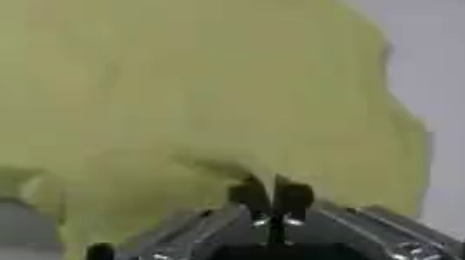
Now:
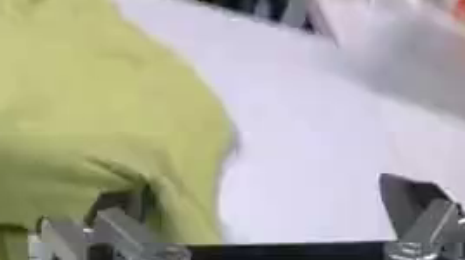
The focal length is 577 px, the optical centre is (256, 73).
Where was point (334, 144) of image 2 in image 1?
[463, 45]
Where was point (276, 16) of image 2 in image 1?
out of view
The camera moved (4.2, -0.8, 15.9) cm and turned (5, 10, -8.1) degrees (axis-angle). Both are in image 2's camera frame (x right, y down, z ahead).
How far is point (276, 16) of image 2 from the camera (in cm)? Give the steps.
Same point in image 1: out of view, so can't triangulate
Depth ≈ 140.1 cm
